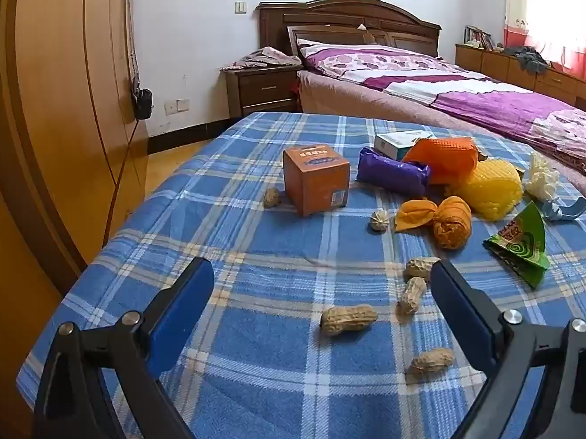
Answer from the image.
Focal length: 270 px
Width of the orange medicine box at <315, 172> greater than 6 in?
no
wondering how long the purple cover at <379, 169> is
Give it in inches. Just the number.
2.8
whats closer to the camera the purple cover at <379, 169> or the dark nightstand
purple cover
To pick up the purple cover at <379, 169>, how wide is it across in inches? Just the number.
1.2
